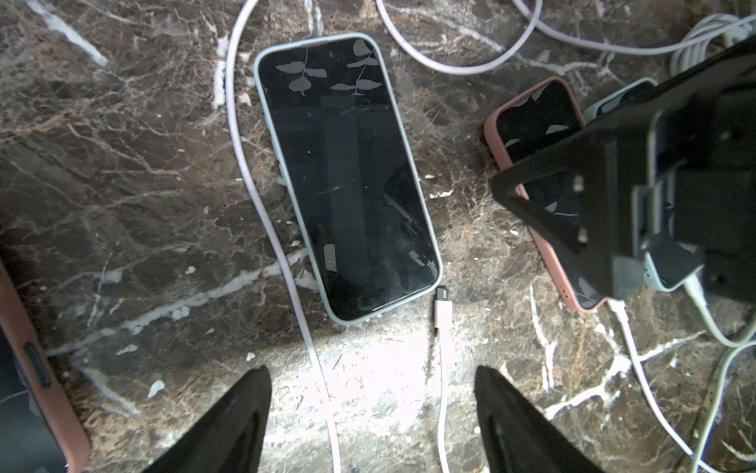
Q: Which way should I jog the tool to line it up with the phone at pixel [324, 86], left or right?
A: Left
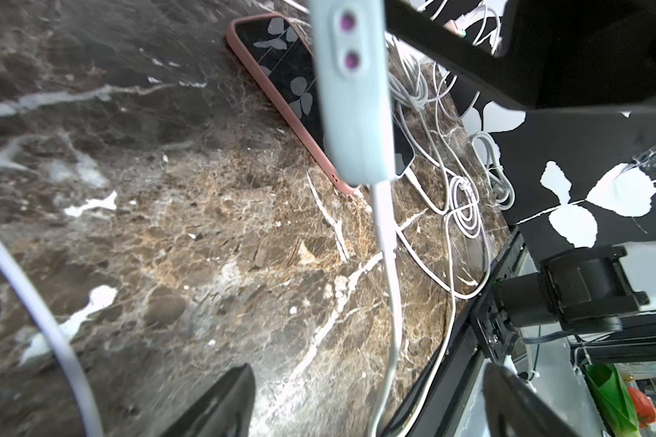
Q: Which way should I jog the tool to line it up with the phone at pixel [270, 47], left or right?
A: Left
